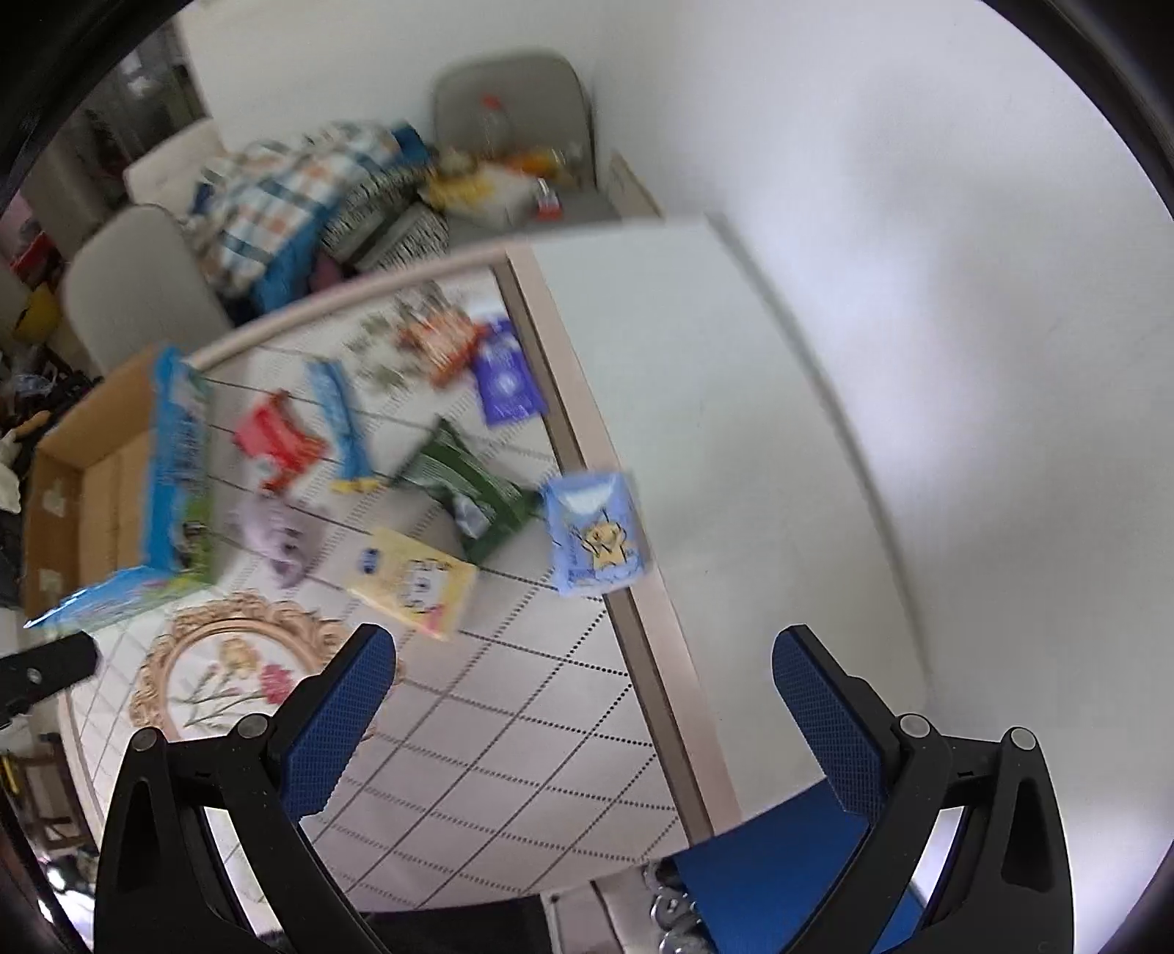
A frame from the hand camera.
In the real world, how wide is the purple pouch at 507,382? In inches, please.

2.2

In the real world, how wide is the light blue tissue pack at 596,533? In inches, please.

3.1

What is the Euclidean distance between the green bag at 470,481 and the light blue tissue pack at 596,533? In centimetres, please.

11.6

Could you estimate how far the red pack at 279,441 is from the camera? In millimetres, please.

390

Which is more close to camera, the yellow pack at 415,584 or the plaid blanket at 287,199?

yellow pack

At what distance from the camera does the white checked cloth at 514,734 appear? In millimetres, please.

354

